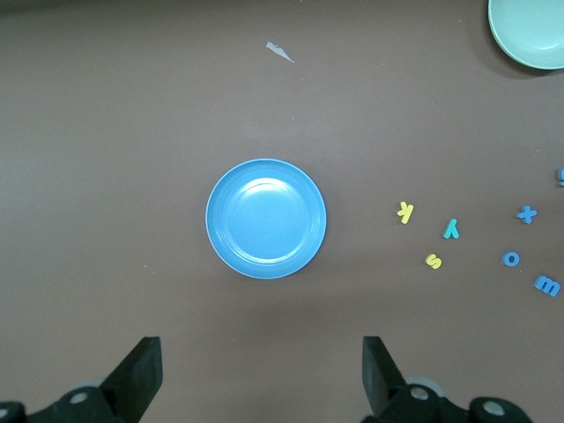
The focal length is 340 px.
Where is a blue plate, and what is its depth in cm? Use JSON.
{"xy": [265, 211], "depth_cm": 57.3}
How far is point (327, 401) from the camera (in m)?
0.601
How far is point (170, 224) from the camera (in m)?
0.586
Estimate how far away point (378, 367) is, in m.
0.123
